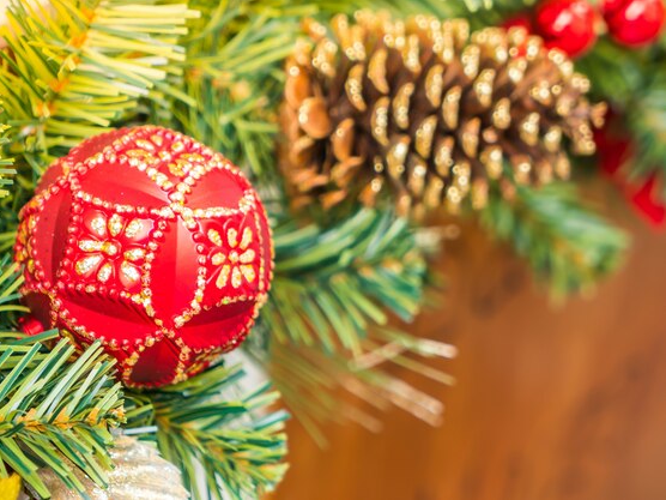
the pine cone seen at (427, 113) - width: 5 cm.
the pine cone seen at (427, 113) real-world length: 8 cm.
